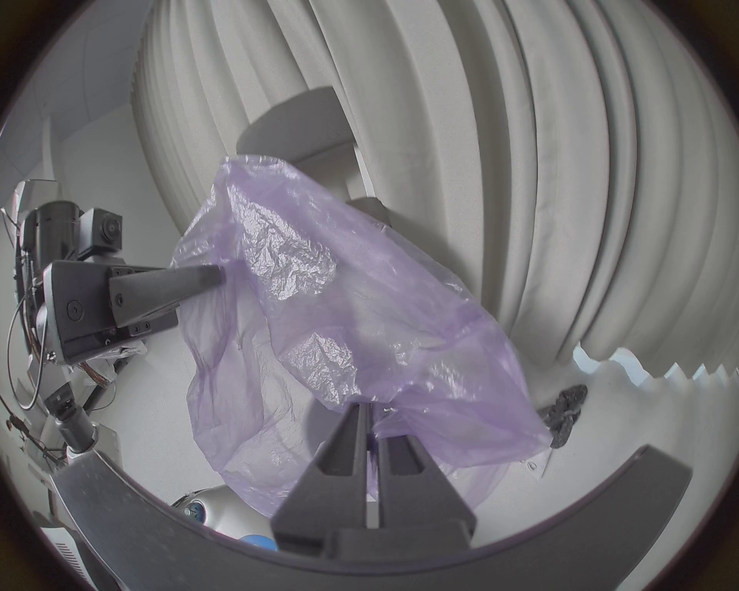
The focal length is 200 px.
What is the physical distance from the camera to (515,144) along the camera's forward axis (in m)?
0.224

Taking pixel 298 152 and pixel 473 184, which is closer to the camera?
pixel 473 184

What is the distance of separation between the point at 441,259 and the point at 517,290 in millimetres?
223

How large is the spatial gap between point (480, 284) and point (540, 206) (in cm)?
22.4

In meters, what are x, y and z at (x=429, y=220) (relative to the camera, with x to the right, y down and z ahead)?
(0.148, -0.190, 0.468)

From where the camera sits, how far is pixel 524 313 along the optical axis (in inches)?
15.43

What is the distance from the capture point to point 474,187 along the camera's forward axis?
1.052 ft

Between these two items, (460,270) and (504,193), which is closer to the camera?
(504,193)

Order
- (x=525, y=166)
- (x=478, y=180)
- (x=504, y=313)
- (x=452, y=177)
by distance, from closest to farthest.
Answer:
(x=525, y=166) → (x=478, y=180) → (x=452, y=177) → (x=504, y=313)

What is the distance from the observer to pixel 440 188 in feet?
1.391

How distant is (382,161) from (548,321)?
0.507 meters

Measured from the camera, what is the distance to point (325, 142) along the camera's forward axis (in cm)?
47.3

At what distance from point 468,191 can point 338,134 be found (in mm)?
394

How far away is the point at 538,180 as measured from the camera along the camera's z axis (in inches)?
9.37

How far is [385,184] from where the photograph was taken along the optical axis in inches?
16.35

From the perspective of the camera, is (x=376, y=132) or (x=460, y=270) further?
(x=460, y=270)

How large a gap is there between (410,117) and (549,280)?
43.9 cm

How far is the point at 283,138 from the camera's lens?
45.9 cm

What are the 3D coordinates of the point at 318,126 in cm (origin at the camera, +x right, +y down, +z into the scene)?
(-14.4, -47.9, 44.4)

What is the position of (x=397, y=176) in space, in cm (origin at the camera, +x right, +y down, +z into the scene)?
(6.2, -26.7, 40.3)

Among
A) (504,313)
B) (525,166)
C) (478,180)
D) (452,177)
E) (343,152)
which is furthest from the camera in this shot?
(343,152)

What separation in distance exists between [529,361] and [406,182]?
1.853ft

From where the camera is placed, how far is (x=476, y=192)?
323 mm
